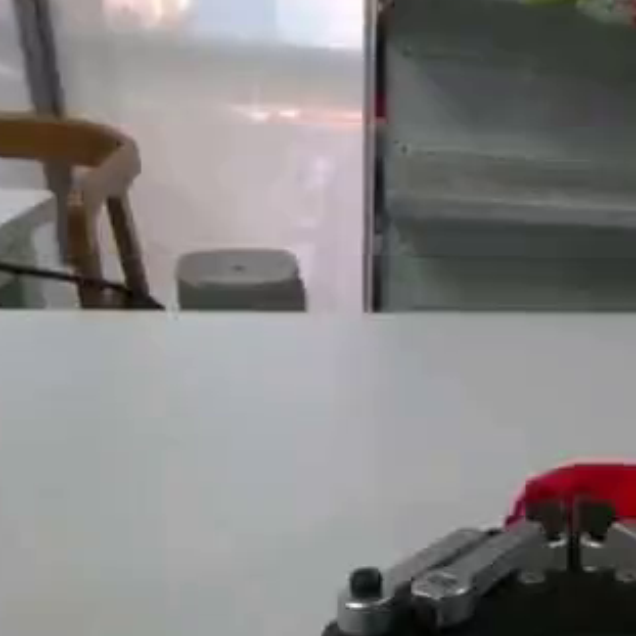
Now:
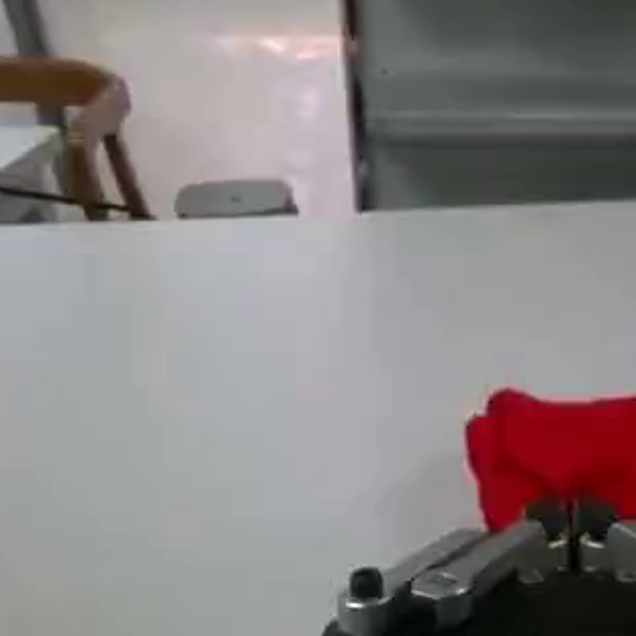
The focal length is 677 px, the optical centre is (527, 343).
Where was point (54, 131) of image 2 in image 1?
[49, 197]
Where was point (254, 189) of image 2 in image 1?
[260, 258]
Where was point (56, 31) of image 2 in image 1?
[74, 91]
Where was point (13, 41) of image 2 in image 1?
[29, 99]
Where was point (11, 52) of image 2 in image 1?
[26, 108]
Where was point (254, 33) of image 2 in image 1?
[276, 103]
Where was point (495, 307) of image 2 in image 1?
[550, 452]
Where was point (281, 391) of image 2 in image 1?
[283, 575]
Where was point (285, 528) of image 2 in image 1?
out of view
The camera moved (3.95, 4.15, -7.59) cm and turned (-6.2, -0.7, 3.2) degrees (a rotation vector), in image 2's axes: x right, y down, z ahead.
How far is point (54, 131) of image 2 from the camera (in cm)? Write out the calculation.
In image 1: (49, 197)
Lens distortion: too large to triangulate
Depth by eye ~ 77.3 cm
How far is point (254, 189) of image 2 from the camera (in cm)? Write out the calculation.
In image 1: (260, 258)
Lens distortion: small
Corrected for the turn = (260, 258) rotated by (6.2, 0.7, -3.2) degrees = (258, 198)
Disparity in y = 198 - 189 = 9 px, too small to triangulate
Depth by eye ~ 158.8 cm
